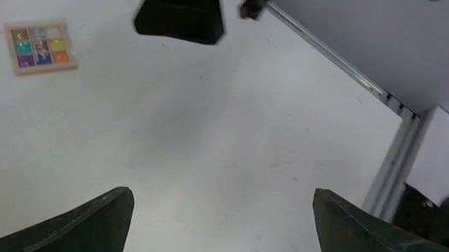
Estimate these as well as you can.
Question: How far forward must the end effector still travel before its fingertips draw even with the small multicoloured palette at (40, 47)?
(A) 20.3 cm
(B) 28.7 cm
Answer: (B) 28.7 cm

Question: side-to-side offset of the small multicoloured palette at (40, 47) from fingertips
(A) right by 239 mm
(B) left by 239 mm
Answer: (B) left by 239 mm

